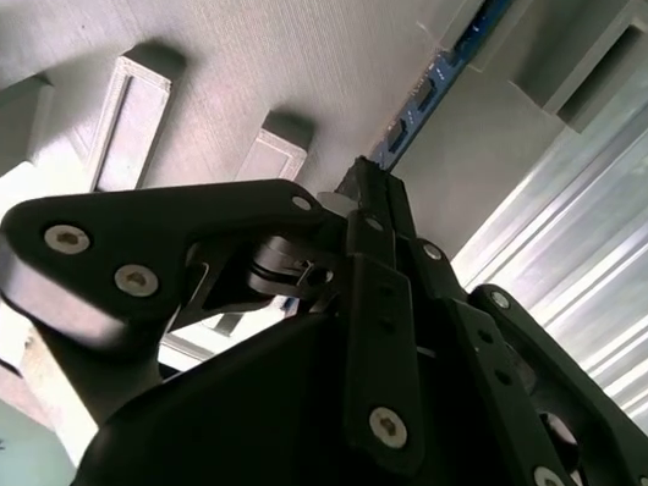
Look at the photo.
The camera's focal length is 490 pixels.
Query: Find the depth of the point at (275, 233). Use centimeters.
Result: approximately 10.8 centimeters
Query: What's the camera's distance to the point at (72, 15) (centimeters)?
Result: approximately 14.7 centimeters
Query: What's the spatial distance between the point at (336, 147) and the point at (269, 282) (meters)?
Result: approximately 0.072 meters
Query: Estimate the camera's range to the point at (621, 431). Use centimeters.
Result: approximately 9.3 centimeters
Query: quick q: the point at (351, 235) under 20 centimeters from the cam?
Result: yes
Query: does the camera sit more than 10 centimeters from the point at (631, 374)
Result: yes
